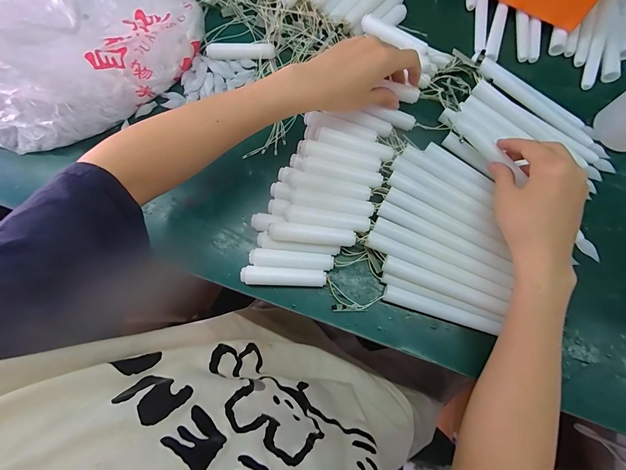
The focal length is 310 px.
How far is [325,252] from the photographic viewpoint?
1.079 feet

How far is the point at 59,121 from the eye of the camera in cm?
38.4

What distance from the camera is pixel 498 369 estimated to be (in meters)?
0.26

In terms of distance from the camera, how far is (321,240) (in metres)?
0.32

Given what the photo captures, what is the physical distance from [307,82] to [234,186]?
151 millimetres

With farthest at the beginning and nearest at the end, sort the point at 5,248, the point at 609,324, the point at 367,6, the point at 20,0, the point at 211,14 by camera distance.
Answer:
the point at 211,14 → the point at 367,6 → the point at 609,324 → the point at 20,0 → the point at 5,248

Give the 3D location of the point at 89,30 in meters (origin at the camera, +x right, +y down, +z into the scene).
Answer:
(-0.243, -0.222, 0.335)

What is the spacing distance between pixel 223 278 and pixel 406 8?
0.43 m

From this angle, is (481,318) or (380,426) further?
(380,426)

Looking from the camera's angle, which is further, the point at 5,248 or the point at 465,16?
the point at 465,16

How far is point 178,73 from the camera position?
41.3 centimetres

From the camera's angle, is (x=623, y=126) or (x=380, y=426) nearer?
(x=623, y=126)

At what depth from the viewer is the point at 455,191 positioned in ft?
1.08

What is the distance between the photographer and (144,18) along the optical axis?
382mm

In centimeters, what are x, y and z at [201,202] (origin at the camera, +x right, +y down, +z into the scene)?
(-13.5, -3.9, 37.3)

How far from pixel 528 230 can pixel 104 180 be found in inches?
13.87

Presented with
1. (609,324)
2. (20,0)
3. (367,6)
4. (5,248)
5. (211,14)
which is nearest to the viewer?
(5,248)

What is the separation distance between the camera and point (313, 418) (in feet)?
1.10

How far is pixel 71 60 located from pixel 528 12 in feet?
1.84

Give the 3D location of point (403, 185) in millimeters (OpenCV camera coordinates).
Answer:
(96, -53, 329)

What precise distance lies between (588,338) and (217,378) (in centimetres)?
36.1

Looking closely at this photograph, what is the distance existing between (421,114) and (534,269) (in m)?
0.22

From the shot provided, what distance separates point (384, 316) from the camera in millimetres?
318
